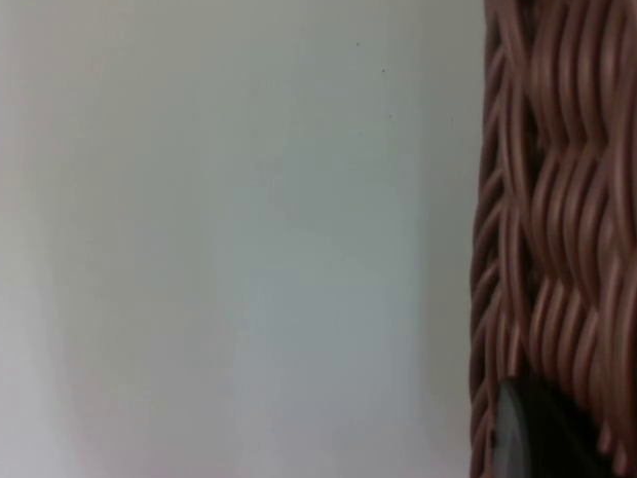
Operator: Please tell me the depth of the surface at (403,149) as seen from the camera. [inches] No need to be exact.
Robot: Somewhere near 11 inches.
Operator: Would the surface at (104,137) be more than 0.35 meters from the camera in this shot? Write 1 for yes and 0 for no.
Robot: 0
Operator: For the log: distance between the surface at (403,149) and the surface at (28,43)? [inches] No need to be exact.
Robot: That's roughly 6 inches.
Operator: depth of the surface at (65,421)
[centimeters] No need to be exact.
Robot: I'd say 24 centimeters.
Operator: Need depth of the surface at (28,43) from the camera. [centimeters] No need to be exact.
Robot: 22 centimeters from the camera.
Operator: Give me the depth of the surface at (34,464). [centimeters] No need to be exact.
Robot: Roughly 24 centimeters from the viewpoint.
